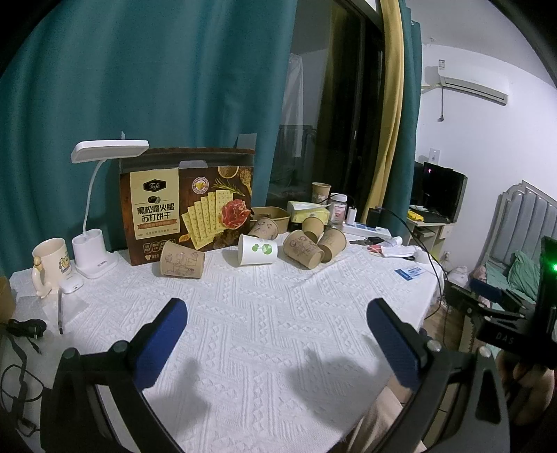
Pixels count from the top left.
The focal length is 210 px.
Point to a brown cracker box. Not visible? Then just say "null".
(188, 206)
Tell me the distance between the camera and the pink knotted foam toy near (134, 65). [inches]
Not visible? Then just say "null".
null
